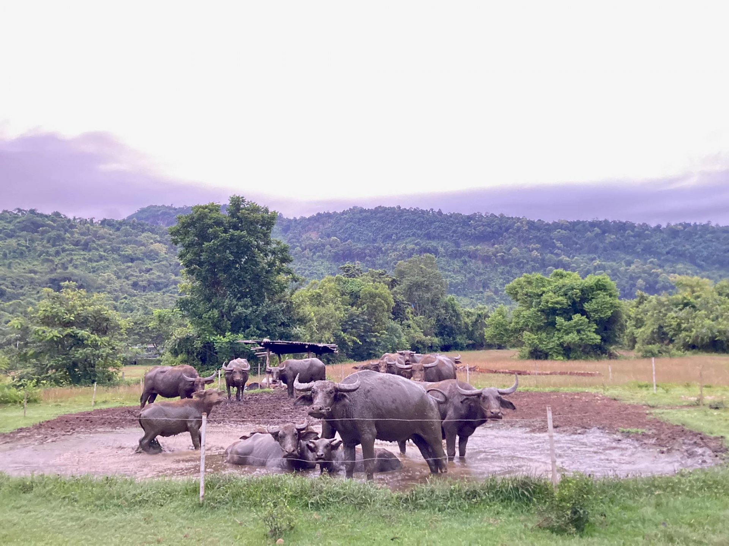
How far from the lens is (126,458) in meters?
12.8

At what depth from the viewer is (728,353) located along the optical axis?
4034 cm

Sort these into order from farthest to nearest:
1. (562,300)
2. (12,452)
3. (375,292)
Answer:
1. (375,292)
2. (562,300)
3. (12,452)

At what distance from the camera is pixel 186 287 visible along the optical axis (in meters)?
38.4

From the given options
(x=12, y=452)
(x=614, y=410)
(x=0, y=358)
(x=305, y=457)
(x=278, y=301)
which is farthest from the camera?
(x=278, y=301)

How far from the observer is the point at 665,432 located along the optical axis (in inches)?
555

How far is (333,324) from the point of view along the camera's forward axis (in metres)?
49.2

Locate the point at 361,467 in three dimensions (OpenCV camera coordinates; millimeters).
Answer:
(-65, 3902, 10695)

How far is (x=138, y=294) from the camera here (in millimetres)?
79500

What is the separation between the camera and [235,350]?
33.0m

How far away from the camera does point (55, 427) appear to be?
16.3m

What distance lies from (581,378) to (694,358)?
590 inches

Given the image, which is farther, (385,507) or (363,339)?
(363,339)

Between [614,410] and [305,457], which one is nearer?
[305,457]

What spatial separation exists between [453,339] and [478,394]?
58.7 m

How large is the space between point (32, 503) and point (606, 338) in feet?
152

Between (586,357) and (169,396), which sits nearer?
(169,396)

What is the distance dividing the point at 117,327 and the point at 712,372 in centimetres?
3096

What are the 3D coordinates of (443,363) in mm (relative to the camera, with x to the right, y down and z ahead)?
(3021, 3455, 20391)

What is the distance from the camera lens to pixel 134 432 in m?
15.9

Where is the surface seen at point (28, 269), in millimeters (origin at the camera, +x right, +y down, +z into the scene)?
(-45718, -491, 72750)

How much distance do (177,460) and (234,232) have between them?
25.0 meters

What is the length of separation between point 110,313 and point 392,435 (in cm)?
2355
